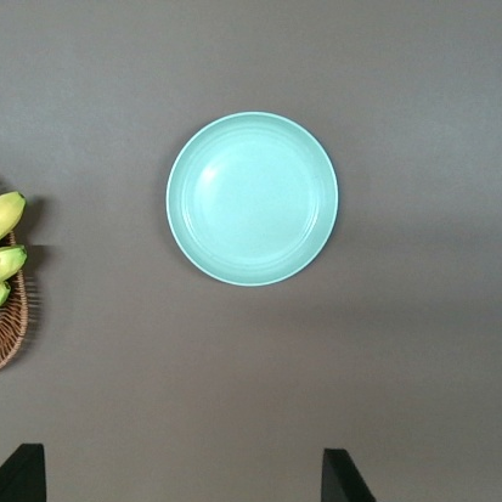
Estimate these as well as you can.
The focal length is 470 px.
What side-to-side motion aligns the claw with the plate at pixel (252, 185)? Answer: 55 millimeters to the right.
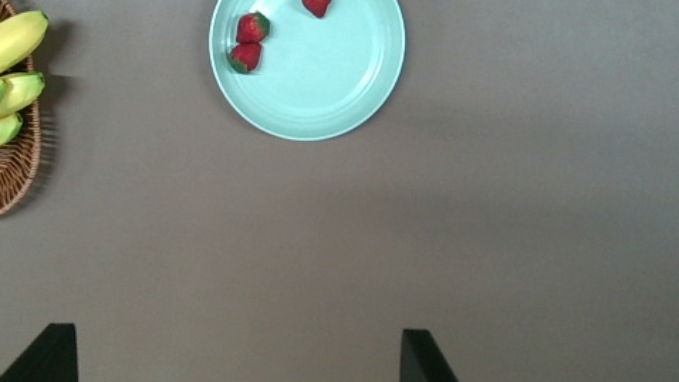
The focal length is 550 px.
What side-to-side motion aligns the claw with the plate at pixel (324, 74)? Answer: 62 millimeters to the right.
